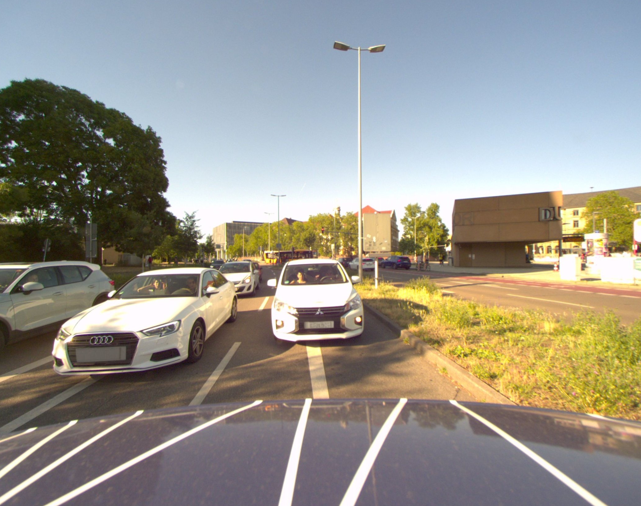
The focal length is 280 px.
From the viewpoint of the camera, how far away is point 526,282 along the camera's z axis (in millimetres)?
16470

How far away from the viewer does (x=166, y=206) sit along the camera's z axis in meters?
31.9

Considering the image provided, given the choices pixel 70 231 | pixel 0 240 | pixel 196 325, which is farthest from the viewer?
pixel 70 231

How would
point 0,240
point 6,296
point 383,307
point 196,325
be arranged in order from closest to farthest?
point 196,325
point 6,296
point 383,307
point 0,240

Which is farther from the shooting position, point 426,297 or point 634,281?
point 634,281

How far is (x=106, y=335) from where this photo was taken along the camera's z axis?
3.42 meters

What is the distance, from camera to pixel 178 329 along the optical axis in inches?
149

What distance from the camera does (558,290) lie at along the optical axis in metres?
12.7

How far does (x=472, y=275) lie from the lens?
22718mm

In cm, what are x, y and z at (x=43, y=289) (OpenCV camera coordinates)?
(-562, 74, 543)

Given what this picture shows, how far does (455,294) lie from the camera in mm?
12459

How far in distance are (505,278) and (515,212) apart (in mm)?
13420

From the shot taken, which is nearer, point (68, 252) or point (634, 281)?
point (634, 281)

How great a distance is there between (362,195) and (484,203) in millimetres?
22343

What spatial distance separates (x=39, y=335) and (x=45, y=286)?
99 cm

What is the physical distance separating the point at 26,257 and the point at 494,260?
54.0 metres

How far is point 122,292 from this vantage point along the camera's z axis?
4.75m

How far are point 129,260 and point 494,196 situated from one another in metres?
49.5

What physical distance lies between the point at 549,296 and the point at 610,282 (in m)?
6.52

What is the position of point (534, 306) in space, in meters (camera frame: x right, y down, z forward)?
(6.71, 1.70, 9.09)

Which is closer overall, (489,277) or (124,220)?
(489,277)

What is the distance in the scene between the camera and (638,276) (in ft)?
40.7

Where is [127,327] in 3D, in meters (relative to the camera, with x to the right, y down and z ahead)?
(-2.57, 1.00, 3.60)
